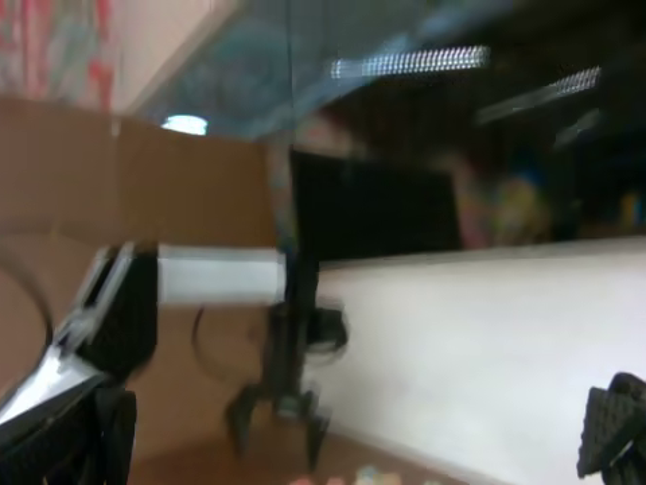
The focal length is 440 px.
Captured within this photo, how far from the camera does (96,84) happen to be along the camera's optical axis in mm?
1750

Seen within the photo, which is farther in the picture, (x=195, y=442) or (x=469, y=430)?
(x=195, y=442)

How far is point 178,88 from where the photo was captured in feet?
4.281

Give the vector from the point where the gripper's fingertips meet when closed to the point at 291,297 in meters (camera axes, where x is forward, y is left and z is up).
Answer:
(0.474, 0.043, -0.036)

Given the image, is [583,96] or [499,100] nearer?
[583,96]

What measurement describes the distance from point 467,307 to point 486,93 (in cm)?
74.3

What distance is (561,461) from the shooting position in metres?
0.643

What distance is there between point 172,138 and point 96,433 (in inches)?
36.97

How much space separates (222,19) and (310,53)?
244 mm

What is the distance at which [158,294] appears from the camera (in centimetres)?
44.9

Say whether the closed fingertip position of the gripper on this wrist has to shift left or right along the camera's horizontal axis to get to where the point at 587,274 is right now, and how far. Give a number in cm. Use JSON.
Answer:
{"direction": "right", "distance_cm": 38.5}

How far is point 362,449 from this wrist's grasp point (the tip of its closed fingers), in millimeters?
938

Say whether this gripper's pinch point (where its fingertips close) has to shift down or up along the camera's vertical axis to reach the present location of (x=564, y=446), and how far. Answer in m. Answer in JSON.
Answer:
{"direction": "down", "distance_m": 0.272}

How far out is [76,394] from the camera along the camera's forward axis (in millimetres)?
80

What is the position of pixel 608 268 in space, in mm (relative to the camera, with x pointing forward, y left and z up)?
(602, -406, -37)

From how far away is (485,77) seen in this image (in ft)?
4.065

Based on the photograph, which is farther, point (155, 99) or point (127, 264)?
point (155, 99)

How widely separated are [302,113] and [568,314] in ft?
3.084

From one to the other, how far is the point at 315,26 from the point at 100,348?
1037mm

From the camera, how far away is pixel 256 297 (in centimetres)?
53.5

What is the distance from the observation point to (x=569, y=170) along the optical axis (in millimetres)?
1089

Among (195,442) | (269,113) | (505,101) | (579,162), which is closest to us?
(195,442)

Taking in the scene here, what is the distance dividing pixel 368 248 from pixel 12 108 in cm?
73.1

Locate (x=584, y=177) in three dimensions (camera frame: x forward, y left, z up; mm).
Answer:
(1063, -655, 163)

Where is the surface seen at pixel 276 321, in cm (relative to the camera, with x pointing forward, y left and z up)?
(57.1, 5.9, -10.2)

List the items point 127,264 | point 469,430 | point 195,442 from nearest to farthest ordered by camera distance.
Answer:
point 127,264 < point 469,430 < point 195,442

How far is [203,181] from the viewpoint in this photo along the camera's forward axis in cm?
97.0
